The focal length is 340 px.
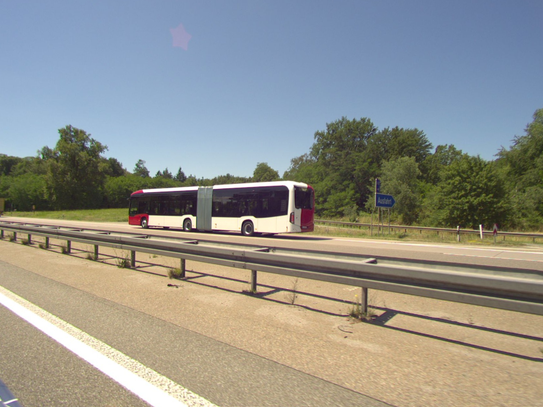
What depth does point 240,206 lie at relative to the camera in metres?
25.0

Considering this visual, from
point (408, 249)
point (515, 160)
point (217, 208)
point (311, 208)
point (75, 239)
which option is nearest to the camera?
point (75, 239)

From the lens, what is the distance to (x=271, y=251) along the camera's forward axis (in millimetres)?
12873

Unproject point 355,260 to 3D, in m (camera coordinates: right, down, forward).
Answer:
(2.53, 1.67, 10.49)

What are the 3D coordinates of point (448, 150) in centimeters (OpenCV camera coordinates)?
(3916, -1145, 7778)

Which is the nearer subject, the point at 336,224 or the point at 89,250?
the point at 89,250

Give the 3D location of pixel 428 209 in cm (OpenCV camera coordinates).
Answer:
(2091, 78, 4673)

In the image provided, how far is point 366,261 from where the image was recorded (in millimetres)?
10386

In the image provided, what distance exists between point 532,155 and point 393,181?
23095 millimetres

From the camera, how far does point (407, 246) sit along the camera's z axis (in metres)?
17.5

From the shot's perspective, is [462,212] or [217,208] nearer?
[217,208]

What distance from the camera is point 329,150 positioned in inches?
2957

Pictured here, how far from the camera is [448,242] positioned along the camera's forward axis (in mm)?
20372

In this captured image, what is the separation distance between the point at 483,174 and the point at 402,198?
1230 cm

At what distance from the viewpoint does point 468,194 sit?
36062 mm

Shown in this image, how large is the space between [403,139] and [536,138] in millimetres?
22723

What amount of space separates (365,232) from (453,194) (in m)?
13.4

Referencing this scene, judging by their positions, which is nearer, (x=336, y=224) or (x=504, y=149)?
(x=336, y=224)

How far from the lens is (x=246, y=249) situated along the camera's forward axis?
13.4m

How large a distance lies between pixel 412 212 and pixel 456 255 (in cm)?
3626

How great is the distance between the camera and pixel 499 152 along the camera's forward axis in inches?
2181

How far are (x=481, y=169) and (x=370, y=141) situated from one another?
38.4m

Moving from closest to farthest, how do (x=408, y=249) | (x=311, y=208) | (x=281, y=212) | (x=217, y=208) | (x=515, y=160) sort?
(x=408, y=249), (x=311, y=208), (x=281, y=212), (x=217, y=208), (x=515, y=160)
